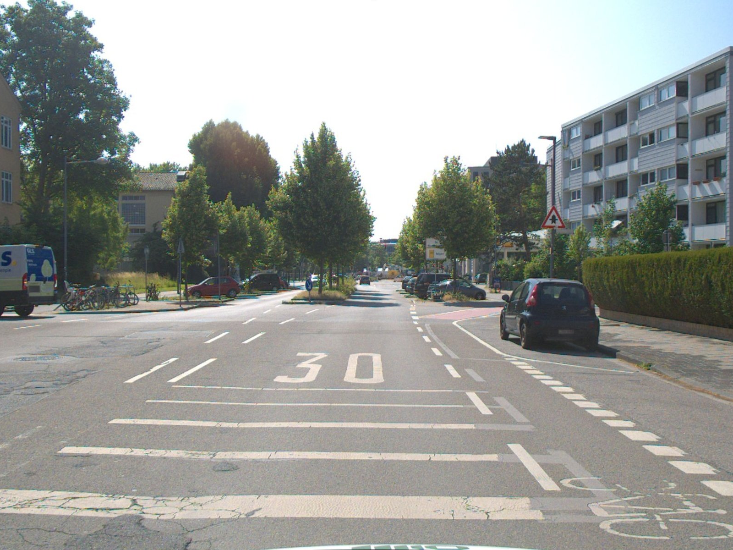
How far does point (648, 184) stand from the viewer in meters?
53.2

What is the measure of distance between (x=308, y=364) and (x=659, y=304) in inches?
446

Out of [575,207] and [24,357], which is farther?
[575,207]

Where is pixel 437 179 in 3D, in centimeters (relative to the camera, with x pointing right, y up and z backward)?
(412, 529, -4296)

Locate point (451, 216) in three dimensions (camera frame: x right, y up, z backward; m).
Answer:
(4.79, 3.19, -41.94)

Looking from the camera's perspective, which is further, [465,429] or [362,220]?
[362,220]

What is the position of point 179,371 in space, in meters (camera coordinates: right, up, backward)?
(-2.93, -1.43, -11.61)

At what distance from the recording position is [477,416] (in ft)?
26.3

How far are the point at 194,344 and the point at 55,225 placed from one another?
33.3 meters

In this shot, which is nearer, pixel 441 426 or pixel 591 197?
pixel 441 426

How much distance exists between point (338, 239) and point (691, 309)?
26506 millimetres

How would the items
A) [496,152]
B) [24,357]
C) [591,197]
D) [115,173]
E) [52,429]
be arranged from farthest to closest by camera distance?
1. [496,152]
2. [591,197]
3. [115,173]
4. [24,357]
5. [52,429]

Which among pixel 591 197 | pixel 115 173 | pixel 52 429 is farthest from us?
pixel 591 197

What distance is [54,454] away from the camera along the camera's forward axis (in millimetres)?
6250

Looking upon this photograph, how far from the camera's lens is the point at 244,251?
55.9 metres

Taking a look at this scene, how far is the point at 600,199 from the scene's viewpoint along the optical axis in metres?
60.8

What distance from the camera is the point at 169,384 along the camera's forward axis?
10169mm

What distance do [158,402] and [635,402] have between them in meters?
5.75

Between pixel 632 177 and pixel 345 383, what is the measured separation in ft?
167

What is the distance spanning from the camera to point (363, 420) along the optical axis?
7.90 meters

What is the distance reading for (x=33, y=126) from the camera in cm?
5538

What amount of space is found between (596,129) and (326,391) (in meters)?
59.7

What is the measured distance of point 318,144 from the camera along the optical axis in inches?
1716
